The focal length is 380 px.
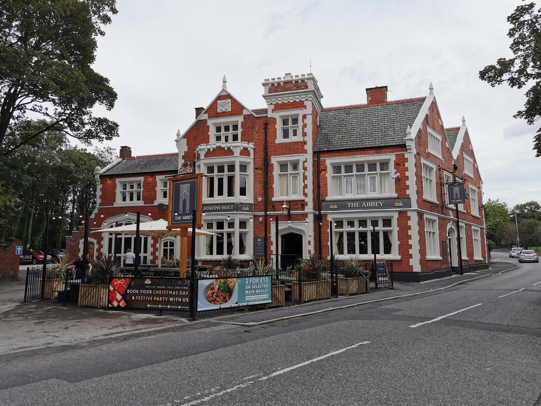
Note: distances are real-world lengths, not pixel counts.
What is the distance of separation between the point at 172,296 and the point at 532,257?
151 ft

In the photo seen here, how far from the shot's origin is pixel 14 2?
672 inches

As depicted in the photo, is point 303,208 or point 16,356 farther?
point 303,208

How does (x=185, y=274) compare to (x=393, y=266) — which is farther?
(x=393, y=266)

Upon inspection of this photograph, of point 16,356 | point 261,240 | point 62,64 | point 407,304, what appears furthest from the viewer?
point 261,240

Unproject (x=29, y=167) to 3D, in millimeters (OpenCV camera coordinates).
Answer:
(-15431, -2301, 24125)

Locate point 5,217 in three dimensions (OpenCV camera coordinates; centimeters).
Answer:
(-2753, 151, 3922)

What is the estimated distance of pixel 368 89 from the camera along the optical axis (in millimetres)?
27578

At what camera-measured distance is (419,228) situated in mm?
22125

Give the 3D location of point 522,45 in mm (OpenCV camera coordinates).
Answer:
(10443, -6509, 15625)

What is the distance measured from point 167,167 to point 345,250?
14.9 m

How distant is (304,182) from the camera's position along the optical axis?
23.4 meters

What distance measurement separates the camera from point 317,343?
24.7ft

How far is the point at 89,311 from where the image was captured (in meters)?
12.0

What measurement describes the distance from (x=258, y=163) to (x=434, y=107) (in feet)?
44.2

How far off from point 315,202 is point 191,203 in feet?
38.8

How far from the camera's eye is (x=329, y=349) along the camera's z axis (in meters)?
7.02

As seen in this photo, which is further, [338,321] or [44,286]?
[44,286]

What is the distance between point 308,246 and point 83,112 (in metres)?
15.7

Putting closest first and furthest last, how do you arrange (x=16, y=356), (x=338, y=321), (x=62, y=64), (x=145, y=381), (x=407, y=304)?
(x=145, y=381)
(x=16, y=356)
(x=338, y=321)
(x=407, y=304)
(x=62, y=64)

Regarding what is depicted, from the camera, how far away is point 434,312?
431 inches

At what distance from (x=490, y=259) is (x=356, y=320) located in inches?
1824

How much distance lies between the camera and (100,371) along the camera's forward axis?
6.02 meters
